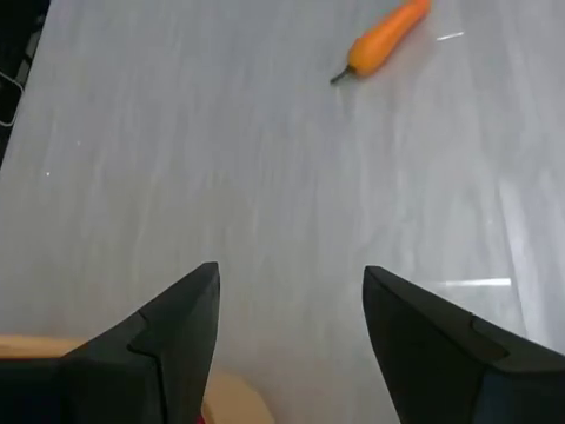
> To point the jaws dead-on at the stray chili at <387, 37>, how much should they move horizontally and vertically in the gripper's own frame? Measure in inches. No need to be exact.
Right by 2in, up by 3in.
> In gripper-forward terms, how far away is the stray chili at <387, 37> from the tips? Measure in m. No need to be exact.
0.12m.
